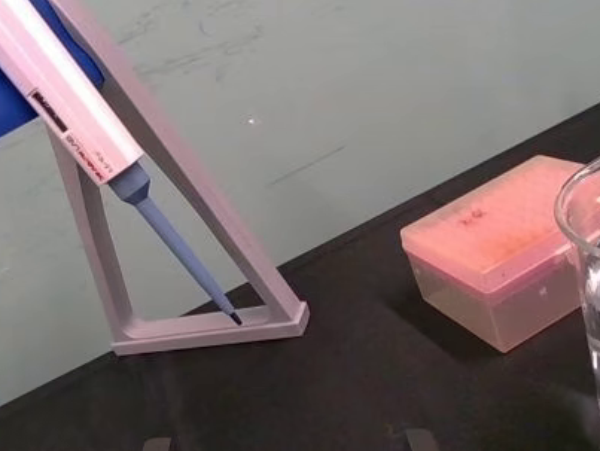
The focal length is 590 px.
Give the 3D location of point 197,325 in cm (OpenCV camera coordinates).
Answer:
(-7.4, 7.2, 42.1)

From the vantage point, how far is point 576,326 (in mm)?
313

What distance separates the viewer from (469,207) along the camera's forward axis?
1.071ft

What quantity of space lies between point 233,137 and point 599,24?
0.534 m

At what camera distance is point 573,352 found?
0.303 m

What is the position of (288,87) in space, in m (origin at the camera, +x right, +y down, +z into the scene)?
(-0.015, -0.164, 0.704)

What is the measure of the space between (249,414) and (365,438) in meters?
0.077

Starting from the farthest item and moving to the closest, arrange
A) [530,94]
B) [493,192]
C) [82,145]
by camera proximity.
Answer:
[530,94] > [493,192] > [82,145]

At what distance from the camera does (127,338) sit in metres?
0.429

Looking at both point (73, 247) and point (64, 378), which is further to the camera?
point (73, 247)

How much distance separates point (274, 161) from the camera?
73.3 centimetres

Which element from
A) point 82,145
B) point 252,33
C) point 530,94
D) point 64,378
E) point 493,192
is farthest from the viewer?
point 530,94

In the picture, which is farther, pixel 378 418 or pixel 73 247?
pixel 73 247

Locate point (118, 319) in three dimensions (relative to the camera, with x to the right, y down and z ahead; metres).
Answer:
(-0.134, 0.069, 0.429)

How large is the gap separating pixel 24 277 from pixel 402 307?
0.484 metres

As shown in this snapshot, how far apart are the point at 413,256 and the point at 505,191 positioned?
0.205ft

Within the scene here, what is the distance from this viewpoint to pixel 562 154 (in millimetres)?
457

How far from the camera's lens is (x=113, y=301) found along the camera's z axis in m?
0.425

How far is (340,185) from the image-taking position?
77.6 cm

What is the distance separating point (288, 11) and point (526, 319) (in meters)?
0.479

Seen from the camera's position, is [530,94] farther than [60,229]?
Yes

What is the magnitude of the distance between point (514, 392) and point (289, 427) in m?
0.120

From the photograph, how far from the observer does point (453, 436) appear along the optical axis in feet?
0.941
